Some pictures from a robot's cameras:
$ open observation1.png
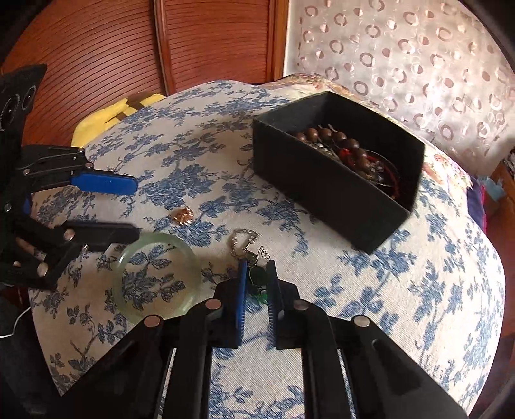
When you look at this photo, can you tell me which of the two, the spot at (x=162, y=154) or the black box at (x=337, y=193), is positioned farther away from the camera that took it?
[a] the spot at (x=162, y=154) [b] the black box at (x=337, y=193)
a
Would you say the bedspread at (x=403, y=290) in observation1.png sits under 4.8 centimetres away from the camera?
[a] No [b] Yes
a
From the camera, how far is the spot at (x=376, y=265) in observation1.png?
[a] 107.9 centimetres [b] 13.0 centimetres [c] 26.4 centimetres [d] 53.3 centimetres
b
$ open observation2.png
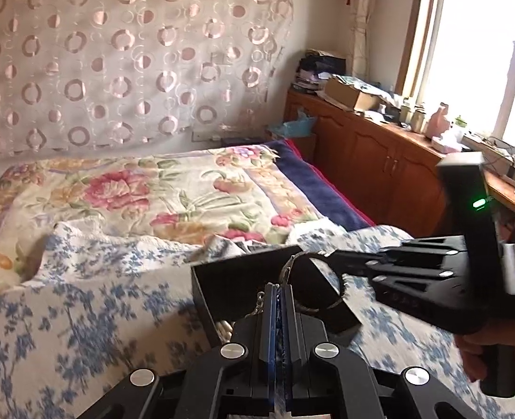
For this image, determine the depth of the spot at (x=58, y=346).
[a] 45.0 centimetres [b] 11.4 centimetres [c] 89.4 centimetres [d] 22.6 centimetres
d
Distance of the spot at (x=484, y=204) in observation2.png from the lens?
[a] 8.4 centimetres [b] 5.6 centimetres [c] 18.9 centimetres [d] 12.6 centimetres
d
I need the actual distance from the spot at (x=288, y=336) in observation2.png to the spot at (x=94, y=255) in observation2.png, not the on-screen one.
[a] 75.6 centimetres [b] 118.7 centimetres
a
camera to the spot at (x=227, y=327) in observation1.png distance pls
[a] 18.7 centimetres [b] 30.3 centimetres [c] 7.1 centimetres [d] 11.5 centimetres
c
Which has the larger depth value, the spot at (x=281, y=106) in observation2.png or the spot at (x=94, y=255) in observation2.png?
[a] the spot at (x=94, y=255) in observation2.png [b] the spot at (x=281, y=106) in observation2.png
b
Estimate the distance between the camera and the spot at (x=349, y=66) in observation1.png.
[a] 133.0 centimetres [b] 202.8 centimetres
a
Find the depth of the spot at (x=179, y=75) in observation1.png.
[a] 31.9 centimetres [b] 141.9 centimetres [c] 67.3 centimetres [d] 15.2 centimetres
c
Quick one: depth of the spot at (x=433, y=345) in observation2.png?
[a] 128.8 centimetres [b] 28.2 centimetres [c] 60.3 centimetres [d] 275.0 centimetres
b
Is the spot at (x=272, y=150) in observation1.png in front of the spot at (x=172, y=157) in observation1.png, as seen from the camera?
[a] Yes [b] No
a
